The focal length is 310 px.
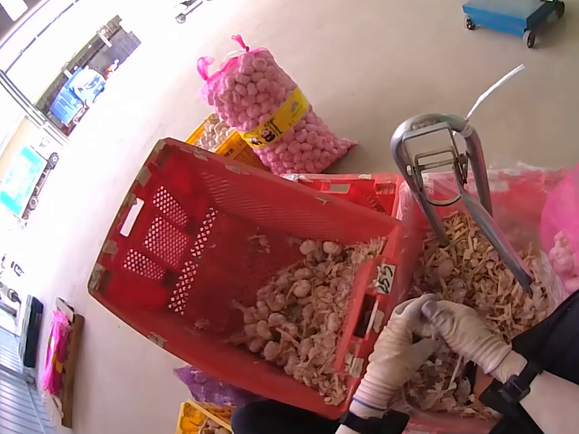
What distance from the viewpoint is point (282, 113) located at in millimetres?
1173

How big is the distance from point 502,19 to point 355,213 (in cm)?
141.2

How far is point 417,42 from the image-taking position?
1.648 metres

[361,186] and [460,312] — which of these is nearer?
[460,312]

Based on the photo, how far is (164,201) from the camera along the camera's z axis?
838mm

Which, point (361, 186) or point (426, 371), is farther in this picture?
point (361, 186)

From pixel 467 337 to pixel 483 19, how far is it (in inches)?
65.96

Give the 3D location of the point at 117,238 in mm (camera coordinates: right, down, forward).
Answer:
(-423, 60, 677)

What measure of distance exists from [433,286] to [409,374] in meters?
0.383

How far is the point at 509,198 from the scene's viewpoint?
0.585 m

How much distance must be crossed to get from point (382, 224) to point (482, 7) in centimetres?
146.8

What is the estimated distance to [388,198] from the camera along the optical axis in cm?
79.2

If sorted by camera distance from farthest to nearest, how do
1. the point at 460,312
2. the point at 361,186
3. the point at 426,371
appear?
1. the point at 361,186
2. the point at 426,371
3. the point at 460,312

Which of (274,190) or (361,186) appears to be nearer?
(274,190)

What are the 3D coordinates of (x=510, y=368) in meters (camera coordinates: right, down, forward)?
(0.272, 0.214, 0.300)

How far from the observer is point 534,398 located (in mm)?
258

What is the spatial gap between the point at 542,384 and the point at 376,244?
1.635 ft

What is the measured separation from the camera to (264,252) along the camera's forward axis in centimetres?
97.4

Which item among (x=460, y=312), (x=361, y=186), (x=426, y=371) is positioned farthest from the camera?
(x=361, y=186)

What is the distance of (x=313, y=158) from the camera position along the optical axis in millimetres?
1293

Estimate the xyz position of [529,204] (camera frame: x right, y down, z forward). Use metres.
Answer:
(0.531, -0.018, 0.549)

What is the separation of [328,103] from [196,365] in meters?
1.745

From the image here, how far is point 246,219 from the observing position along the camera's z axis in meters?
0.998
